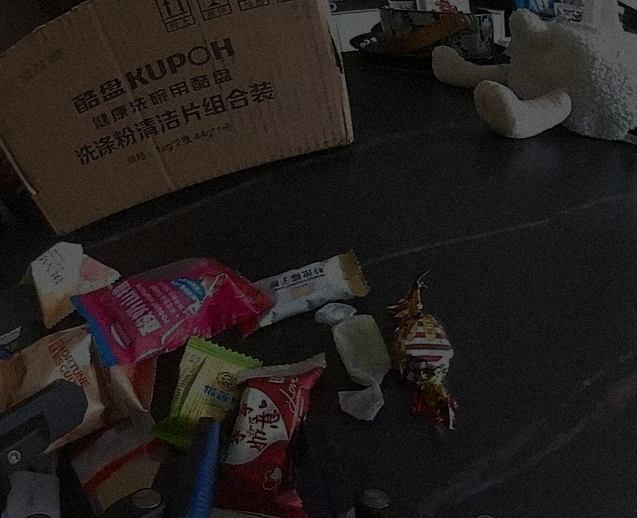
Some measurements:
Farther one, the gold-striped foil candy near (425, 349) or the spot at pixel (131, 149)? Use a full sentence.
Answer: Of the gold-striped foil candy near (425, 349) and the spot at pixel (131, 149), the camera is farther from the spot at pixel (131, 149).
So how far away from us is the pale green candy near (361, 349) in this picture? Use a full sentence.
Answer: From the lens, the pale green candy near (361, 349) is about 5.3 in away.
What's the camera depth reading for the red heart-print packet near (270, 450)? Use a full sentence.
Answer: As far as I can tell, the red heart-print packet near (270, 450) is 3.9 in from the camera.
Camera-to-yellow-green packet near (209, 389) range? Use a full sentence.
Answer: From where the picture was taken, the yellow-green packet near (209, 389) is about 4.9 in away.
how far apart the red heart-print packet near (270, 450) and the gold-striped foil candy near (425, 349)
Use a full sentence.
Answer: As the crow flies, the red heart-print packet near (270, 450) to the gold-striped foil candy near (425, 349) is 2.4 in.
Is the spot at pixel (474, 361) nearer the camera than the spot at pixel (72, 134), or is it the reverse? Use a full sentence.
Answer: Measured from the camera, the closer of the spot at pixel (474, 361) and the spot at pixel (72, 134) is the spot at pixel (474, 361).
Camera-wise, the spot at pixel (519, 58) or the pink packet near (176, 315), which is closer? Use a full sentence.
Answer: The spot at pixel (519, 58) and the pink packet near (176, 315) differ in depth, and the closer of them is the pink packet near (176, 315).
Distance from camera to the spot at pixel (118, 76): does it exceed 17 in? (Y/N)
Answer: N
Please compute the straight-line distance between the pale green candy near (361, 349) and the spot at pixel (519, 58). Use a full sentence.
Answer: The Euclidean distance from the pale green candy near (361, 349) to the spot at pixel (519, 58) measures 12.6 in.
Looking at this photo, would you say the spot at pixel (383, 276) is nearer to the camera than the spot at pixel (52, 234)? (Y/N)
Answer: Y
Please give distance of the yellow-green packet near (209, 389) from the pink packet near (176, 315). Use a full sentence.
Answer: The pink packet near (176, 315) lies at a distance from the yellow-green packet near (209, 389) of about 1.3 in.
